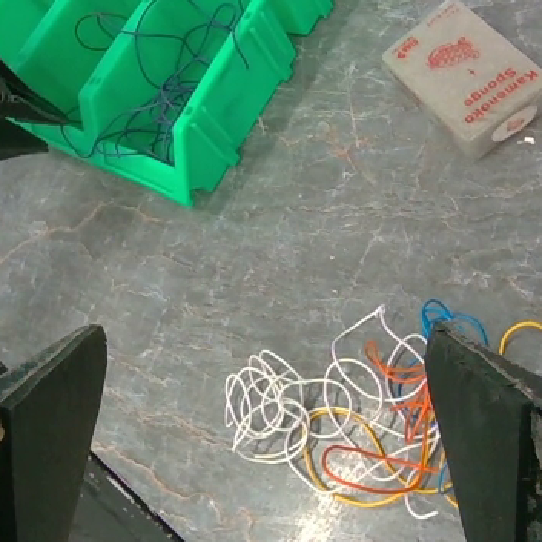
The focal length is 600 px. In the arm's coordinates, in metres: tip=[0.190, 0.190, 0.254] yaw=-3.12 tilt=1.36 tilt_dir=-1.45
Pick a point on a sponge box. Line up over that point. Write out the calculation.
Sponge box: at (467, 76)
Where the gripper would land: (447, 465)
Offset right in the image ~ 0.054 m
Offset up in the image ~ 0.249 m
Image right, in the arm's axes = (cos(yaw), sin(yaw)) = (cos(-3.12), sin(-3.12)) = (-1.000, -0.022)
Image up, in the arm's axes = (-sin(yaw), cos(yaw)) = (0.022, -1.000)
Move = offset right * image right + offset up * image up = 0.054 * (-1.000, -0.022) + 0.249 * (0.022, -1.000) = (-0.049, -0.250) m
Target = tip + move = (0.190, 0.190) + (-0.049, -0.250) = (0.141, -0.060) m
Length of the move = sqrt((-0.049)**2 + (-0.250)**2) = 0.255 m
Lined up already (within 0.02 m)? 0.255 >= 0.02, so no
